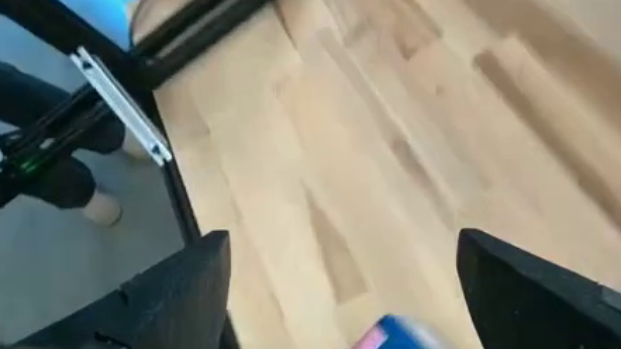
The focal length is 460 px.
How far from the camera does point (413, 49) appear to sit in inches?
17.69

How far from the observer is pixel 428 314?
36.5cm

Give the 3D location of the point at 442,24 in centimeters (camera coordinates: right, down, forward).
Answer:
(13.0, -14.7, 44.6)

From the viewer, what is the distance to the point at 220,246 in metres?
0.10

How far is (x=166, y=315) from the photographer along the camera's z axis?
71 millimetres

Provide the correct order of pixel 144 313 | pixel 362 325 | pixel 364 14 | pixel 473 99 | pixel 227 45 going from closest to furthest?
1. pixel 144 313
2. pixel 362 325
3. pixel 473 99
4. pixel 364 14
5. pixel 227 45

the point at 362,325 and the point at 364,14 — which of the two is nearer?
the point at 362,325

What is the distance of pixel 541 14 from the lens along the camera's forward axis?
0.41 meters

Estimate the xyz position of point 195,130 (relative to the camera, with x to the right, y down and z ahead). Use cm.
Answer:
(-13.5, -5.2, 53.2)

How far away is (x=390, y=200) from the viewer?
40.8cm

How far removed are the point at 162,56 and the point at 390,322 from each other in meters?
0.46

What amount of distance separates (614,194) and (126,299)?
37.1cm

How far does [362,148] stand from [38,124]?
18.19 inches

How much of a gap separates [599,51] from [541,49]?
0.04 metres

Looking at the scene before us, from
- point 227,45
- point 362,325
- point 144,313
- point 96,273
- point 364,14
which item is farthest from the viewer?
point 96,273

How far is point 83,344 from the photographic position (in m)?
0.06

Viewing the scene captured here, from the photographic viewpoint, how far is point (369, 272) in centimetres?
39.5

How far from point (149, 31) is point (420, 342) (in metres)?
0.54

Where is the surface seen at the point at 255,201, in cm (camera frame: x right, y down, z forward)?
(-5.6, 2.8, 46.4)

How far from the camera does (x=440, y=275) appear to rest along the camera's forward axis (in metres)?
0.37

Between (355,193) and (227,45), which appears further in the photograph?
(227,45)
